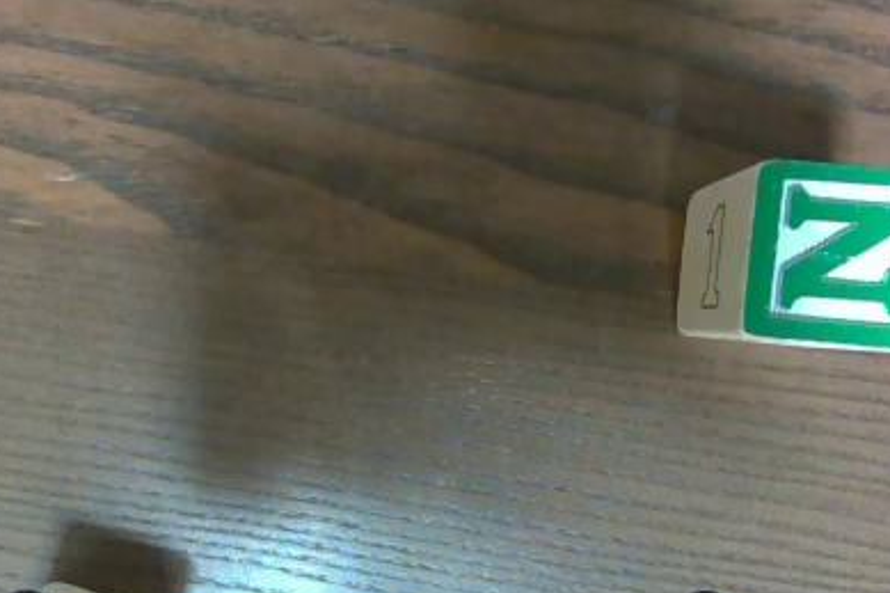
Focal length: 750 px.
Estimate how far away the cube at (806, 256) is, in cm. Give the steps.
Actual size ≈ 3.0 cm
Edge pixels: (799, 345), (814, 163)
Size in pixels = √((814 - 799)² + (345 - 163)²) = 183 px
Distance = focal length × actual size / size in pixels = 750 × 3.0 / 183 = 12.3 cm
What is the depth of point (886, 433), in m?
0.152
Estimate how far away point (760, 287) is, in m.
0.122
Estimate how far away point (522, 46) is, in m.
0.150
